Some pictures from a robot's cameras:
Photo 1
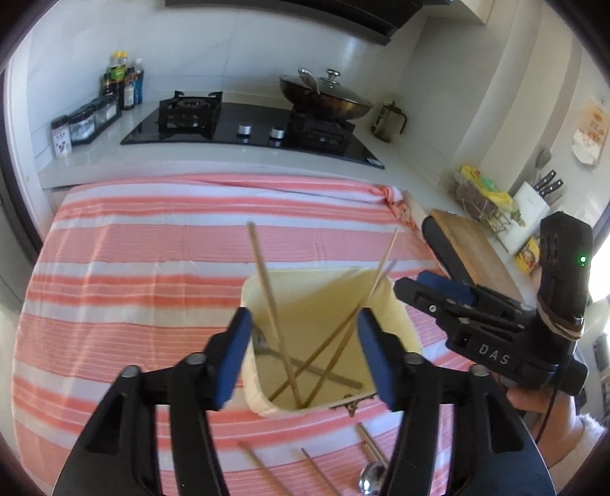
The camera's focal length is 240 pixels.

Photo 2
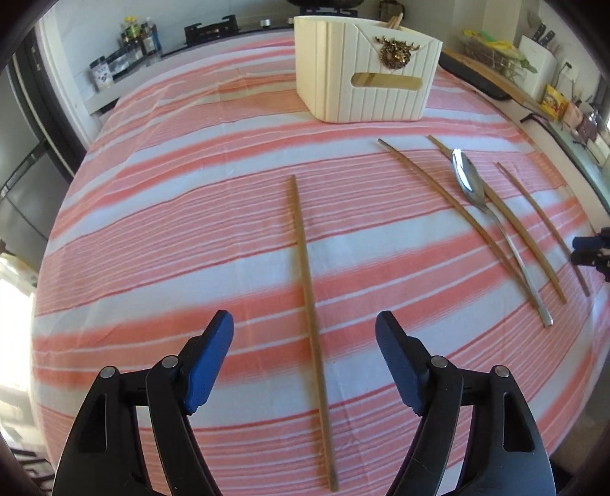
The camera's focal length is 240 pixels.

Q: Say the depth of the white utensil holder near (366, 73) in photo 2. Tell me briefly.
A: Around 187 millimeters.
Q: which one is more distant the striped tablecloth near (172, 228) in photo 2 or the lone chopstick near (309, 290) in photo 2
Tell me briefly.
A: The striped tablecloth.
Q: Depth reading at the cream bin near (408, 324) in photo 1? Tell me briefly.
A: Looks like 217 millimeters.
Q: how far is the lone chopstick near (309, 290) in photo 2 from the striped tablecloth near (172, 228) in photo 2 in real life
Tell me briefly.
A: Roughly 124 millimeters.
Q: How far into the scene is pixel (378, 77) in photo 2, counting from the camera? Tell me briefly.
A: It's about 194 millimeters away.
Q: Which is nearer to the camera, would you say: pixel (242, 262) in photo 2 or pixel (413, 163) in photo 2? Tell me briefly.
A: Closer: pixel (242, 262) in photo 2
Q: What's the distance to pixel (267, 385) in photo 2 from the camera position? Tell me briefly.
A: I'd say 119 millimeters.
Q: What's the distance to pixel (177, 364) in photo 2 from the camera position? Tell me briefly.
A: Close to 70 millimeters.
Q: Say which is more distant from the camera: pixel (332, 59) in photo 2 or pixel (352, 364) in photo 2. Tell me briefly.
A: Looks like pixel (332, 59) in photo 2.
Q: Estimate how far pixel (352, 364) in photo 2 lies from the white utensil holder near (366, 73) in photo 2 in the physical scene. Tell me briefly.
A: Close to 264 millimeters.
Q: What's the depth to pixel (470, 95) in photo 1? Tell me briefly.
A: Somewhere near 522 millimeters.
